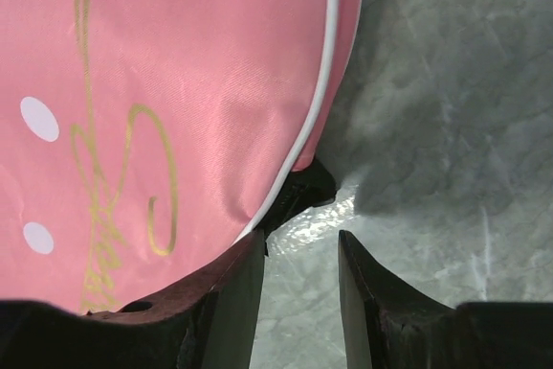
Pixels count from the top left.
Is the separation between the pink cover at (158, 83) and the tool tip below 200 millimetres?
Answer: Yes
